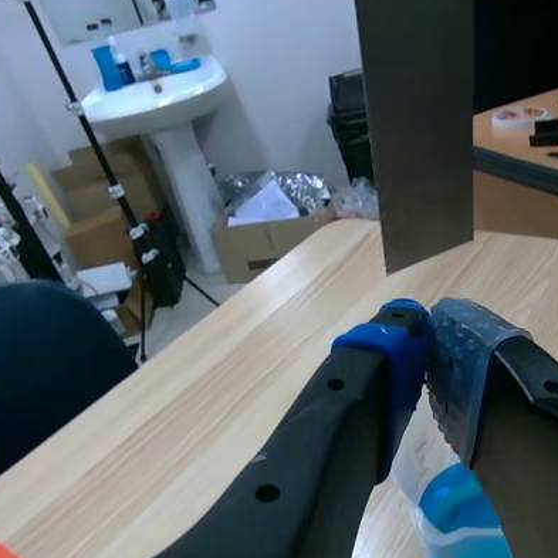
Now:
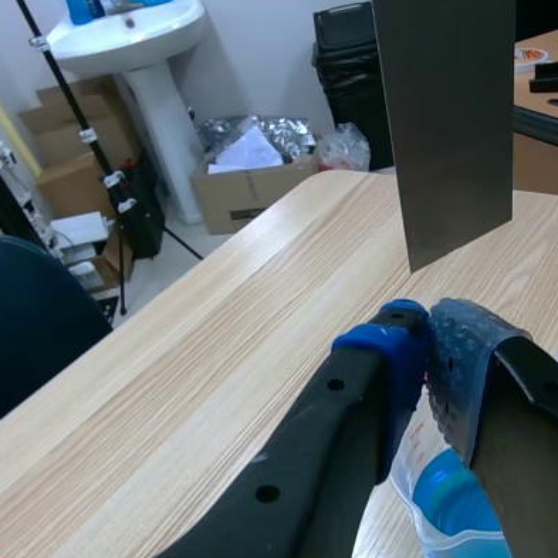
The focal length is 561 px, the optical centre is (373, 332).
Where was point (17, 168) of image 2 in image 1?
[48, 222]
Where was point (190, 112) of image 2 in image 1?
[212, 169]
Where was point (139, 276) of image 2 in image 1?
[160, 323]
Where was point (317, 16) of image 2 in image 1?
[332, 79]
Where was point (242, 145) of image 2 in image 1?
[260, 199]
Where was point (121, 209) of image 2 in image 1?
[144, 259]
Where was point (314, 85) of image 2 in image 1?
[329, 143]
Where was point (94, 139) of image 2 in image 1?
[122, 195]
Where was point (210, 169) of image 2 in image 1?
[230, 222]
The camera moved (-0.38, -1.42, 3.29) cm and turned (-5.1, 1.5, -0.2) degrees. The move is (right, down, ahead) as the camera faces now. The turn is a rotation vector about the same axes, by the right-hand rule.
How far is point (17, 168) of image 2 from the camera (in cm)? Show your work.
In image 1: (48, 222)
Lens distortion: small
Corrected for the turn = (48, 222) rotated by (5.1, -1.5, 0.2) degrees = (21, 166)
Shift in x = 21 - 17 = 4 px, too small to triangulate
Depth ≈ 185.8 cm
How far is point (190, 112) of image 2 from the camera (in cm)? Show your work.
In image 1: (212, 169)
Lens distortion: small
Corrected for the turn = (212, 169) rotated by (5.1, -1.5, 0.2) degrees = (191, 111)
Shift in x = 191 - 190 = 1 px, too small to triangulate
Depth ≈ 244.2 cm
